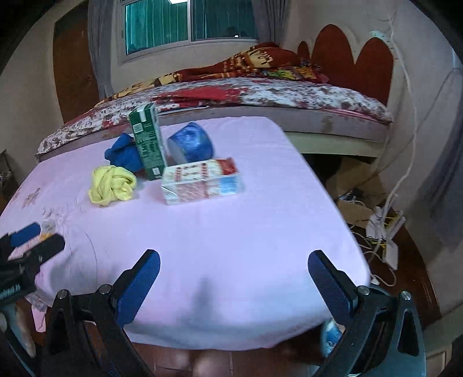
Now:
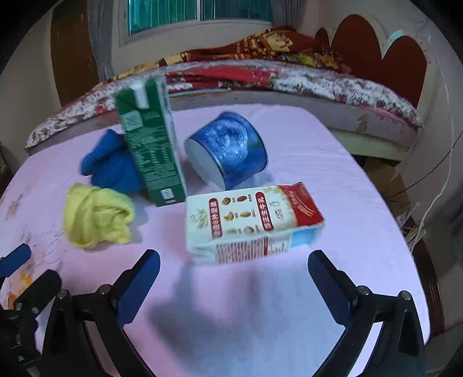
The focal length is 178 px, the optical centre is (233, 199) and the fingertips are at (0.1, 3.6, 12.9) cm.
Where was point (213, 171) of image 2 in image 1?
[180, 155]
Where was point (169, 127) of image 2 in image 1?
[157, 131]
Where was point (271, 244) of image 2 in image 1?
[209, 190]
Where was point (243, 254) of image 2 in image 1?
[192, 194]
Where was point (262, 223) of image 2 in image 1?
[202, 176]
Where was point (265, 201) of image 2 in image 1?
[206, 167]
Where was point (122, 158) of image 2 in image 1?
[131, 149]
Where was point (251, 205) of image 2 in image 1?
[197, 169]
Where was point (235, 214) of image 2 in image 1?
[188, 173]
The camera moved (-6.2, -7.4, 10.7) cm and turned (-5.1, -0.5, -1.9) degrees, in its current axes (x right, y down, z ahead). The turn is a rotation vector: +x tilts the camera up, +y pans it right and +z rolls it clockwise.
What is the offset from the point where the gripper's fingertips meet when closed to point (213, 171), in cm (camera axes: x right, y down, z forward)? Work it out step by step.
Same point in image 1: (180, 155)
Lens distortion: too large to triangulate
Depth by eye ≈ 16.0 cm
Right of the camera = (x - centre x) · depth / focal length = (213 - 233) · 16.0 / 178 = -1.8 cm
Down from the camera = (y - centre y) · depth / focal length = (171 - 199) · 16.0 / 178 = -2.5 cm
From the fingertips = (right, down, depth) - fingertips = (-1.8, -2.5, 16.0) - (0.1, 3.6, 12.9) = (-1.9, -6.1, 3.1) cm
Between the fingers? no
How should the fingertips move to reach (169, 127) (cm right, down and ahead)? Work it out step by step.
Same point in image 1: (157, 131)
Lens distortion: too large to triangulate
Depth by eye ≈ 13.8 cm
Right of the camera ≈ -5.5 cm
Down from the camera ≈ -6.2 cm
From the fingertips = (right, down, depth) - fingertips = (-5.5, -6.2, 13.8) - (0.1, 3.6, 12.9) = (-5.6, -9.8, 0.9) cm
Between the fingers? no
